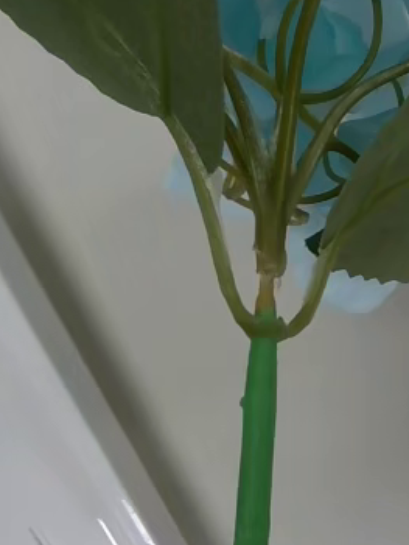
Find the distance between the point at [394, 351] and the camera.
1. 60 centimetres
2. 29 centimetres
2
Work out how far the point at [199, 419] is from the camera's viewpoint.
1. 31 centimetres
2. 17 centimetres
1
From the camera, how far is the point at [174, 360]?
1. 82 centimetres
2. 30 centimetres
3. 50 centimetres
2
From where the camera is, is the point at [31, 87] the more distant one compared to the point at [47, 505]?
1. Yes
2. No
2
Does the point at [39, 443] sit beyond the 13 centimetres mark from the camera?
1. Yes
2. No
1
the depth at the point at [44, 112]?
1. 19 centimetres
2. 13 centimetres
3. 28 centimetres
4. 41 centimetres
3
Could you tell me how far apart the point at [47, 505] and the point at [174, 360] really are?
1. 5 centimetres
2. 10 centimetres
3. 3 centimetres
2
